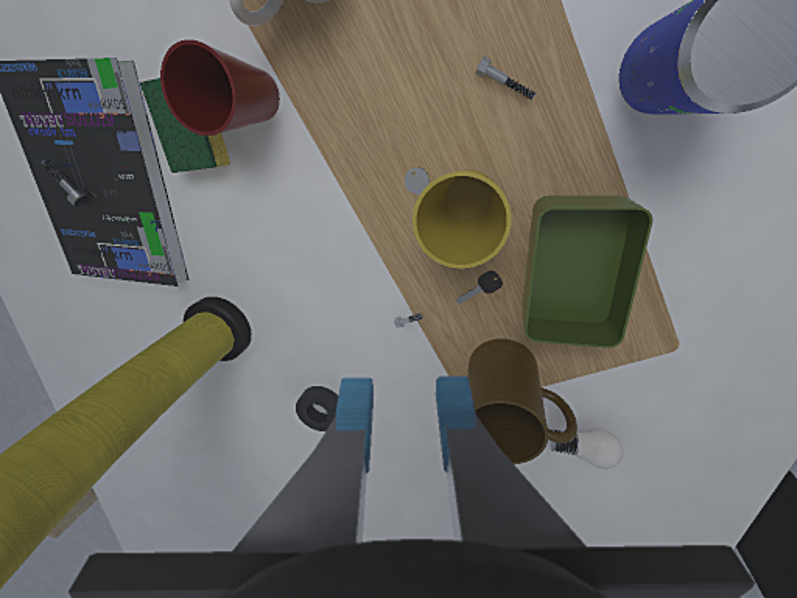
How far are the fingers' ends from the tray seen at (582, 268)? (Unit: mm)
About 324 mm straight-line.
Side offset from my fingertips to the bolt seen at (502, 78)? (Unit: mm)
Roughly 86 mm right.
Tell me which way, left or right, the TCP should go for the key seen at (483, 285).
Right, judging by the image.
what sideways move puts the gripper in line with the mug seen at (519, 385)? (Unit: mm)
Around 113 mm right.
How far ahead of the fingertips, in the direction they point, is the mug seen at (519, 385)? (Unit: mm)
171 mm ahead.
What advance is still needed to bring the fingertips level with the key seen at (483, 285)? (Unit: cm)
About 26.4 cm, forward only.
